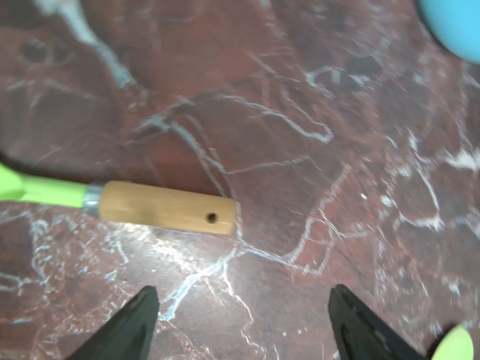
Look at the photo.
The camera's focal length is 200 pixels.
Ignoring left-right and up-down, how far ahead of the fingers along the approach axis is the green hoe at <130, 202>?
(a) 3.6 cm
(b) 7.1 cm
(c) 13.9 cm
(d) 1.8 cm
(a)

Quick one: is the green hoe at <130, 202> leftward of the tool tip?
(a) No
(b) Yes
(b)

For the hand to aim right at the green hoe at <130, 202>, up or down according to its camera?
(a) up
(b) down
(a)

